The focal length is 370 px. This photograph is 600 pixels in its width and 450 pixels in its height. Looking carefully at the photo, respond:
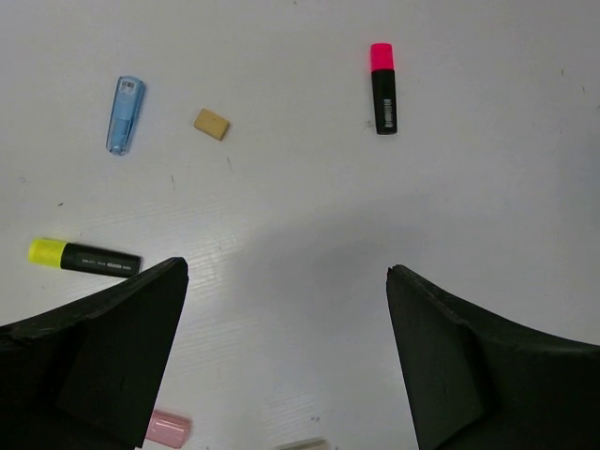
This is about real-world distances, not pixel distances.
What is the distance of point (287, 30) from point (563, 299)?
1.518 ft

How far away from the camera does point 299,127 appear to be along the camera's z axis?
42.1cm

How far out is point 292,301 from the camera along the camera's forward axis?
1.333 ft

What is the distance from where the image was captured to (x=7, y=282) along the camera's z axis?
1.227ft

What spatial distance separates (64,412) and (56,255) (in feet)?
1.150

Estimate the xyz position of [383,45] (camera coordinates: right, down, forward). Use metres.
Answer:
(0.097, -0.212, 0.425)

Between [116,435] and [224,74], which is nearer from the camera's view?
[116,435]

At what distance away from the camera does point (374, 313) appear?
0.416 metres

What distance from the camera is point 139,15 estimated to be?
0.409m

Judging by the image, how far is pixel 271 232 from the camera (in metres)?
0.409

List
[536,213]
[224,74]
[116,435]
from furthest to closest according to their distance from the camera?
[536,213], [224,74], [116,435]

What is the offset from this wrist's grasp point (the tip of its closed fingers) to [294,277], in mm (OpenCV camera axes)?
(0, 38, 259)

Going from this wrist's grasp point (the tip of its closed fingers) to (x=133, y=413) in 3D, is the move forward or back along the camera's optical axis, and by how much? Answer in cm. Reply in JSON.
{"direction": "back", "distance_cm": 4.4}

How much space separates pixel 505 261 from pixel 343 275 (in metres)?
0.199

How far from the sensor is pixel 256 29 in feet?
1.389

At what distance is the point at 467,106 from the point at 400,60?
99mm

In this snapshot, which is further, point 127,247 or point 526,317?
point 526,317

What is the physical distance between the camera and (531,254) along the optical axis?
442mm

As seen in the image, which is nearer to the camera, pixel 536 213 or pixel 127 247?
pixel 127 247

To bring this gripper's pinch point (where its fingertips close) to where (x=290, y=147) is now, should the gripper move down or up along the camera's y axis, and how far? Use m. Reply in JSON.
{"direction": "up", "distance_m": 0.108}

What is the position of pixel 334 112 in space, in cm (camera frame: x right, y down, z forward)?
(4.0, -13.5, 42.7)

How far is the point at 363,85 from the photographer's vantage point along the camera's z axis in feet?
1.422

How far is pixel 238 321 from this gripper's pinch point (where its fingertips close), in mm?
269

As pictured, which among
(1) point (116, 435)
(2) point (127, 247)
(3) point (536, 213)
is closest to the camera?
(1) point (116, 435)

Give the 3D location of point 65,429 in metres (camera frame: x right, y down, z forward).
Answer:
(-0.050, 0.043, 0.078)

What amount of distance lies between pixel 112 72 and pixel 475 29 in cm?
43.6

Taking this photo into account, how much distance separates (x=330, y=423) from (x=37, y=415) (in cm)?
38.6
